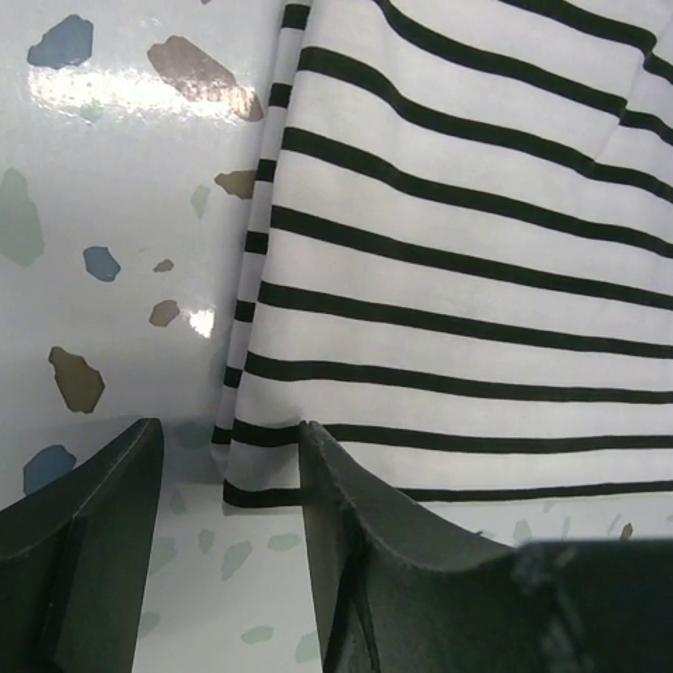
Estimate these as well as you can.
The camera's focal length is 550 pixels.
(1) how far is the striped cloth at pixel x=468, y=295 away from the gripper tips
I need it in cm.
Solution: approx. 8.6cm
